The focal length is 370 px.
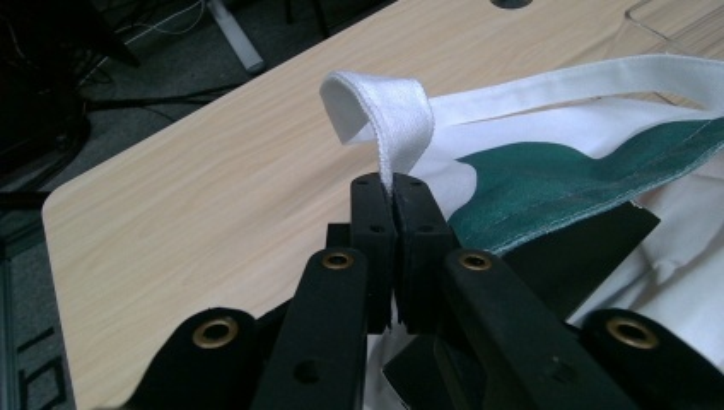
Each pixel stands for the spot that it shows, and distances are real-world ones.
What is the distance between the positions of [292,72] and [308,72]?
18mm

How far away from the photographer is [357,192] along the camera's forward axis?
10.8 centimetres

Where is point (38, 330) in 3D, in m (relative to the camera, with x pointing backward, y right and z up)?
(-1.011, -0.889, -0.345)

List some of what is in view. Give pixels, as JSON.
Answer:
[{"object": "bag", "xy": [579, 171]}]

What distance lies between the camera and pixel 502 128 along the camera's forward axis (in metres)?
0.242

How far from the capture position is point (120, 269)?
1.057 ft

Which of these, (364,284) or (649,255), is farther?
(649,255)

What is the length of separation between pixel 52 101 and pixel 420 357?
1.575 meters

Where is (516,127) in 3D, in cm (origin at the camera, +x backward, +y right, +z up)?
(-24.1, 10.1, 5.1)

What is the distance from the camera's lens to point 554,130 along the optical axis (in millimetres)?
237

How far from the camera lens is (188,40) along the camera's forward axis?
151.4cm

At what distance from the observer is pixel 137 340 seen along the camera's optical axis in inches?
11.40

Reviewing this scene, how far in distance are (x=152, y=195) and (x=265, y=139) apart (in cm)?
12.0

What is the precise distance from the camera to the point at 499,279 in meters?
0.070

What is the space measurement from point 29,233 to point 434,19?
138.8cm

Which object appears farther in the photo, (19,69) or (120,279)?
(19,69)

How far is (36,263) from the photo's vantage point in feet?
3.640

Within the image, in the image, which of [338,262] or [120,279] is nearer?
[338,262]
